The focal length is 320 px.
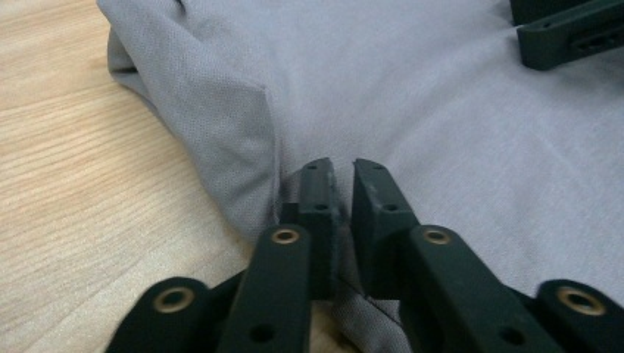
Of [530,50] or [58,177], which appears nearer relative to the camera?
[58,177]

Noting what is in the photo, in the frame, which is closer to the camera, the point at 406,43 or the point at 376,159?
the point at 376,159

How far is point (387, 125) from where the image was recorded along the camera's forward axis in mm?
124

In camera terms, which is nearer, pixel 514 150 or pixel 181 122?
pixel 181 122

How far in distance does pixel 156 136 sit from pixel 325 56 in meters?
0.081

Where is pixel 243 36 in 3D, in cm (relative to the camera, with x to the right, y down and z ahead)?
(-3.0, -6.3, 14.1)

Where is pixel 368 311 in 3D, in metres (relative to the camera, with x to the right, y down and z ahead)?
(0.015, 0.037, 0.087)

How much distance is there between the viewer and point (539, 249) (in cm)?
10.2

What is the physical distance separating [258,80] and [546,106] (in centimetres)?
13.4

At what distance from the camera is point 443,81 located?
145mm

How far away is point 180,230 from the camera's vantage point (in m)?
0.109

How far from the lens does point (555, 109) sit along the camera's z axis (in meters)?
0.150

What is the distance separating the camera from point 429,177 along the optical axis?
4.39 inches

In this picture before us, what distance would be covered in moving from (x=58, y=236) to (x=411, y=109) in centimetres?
13.5

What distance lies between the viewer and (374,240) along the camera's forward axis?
7.7cm

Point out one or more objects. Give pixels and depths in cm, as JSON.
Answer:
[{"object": "grey cloth", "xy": [442, 111], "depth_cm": 13.3}]

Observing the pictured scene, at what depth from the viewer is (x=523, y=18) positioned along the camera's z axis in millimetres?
172

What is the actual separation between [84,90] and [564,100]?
0.220 m
